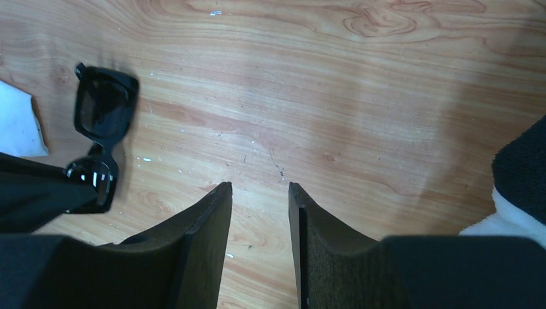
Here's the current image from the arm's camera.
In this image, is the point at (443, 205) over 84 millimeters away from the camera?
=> Yes.
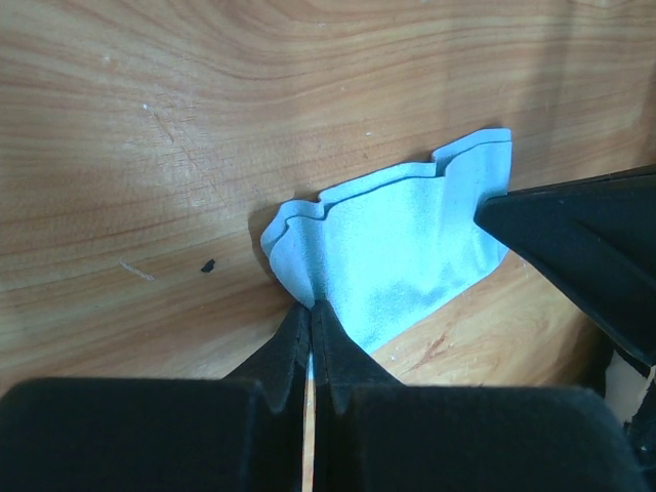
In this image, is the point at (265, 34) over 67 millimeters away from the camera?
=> Yes.
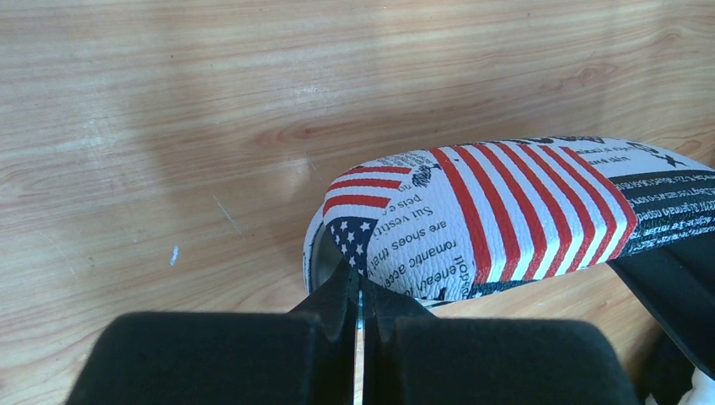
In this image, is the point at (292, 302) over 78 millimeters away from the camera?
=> Yes.
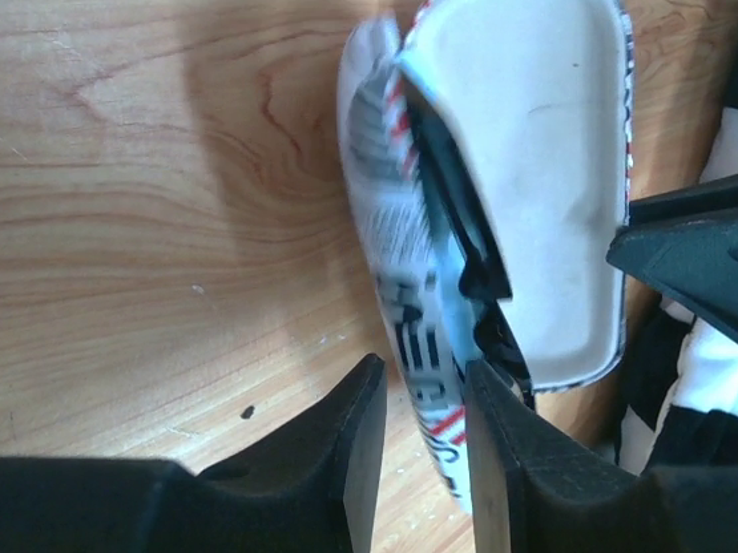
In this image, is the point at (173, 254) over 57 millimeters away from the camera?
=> Yes.
